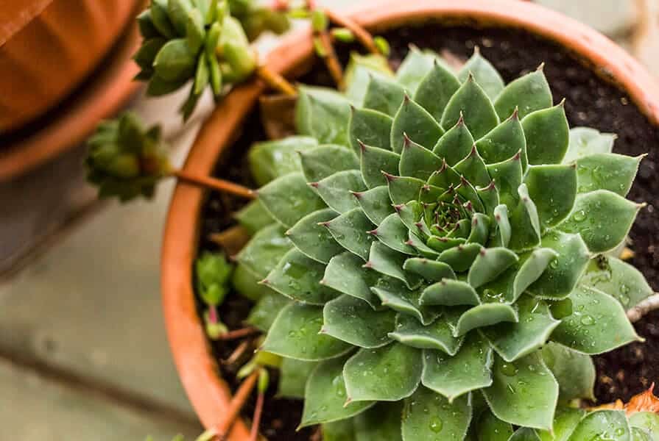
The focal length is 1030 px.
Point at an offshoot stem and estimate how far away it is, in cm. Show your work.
Pixel: (213, 184)
Edges: (169, 172), (255, 195)
Apparent size = √((255 − 169)² + (195 − 172)²) = 89 px
True size ≈ 2.7 cm
Distance = focal length × true size / apparent size = 1030 × 2.7 / 89 = 31.2 cm
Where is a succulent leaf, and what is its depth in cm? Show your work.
Pixel: (302, 335)
Edges: (272, 325), (350, 350)
Apparent size = √((350 − 272)² + (350 − 325)²) = 82 px
True size ≈ 2.1 cm
Distance = focal length × true size / apparent size = 1030 × 2.1 / 82 = 26.4 cm
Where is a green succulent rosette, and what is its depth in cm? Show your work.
Pixel: (126, 159)
Edges: (125, 112), (127, 201)
Apparent size = √((127 − 125)² + (201 − 112)²) = 89 px
True size ≈ 2.7 cm
Distance = focal length × true size / apparent size = 1030 × 2.7 / 89 = 31.2 cm
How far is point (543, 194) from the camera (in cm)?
24.6
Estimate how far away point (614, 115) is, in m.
0.300
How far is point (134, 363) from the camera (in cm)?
38.0
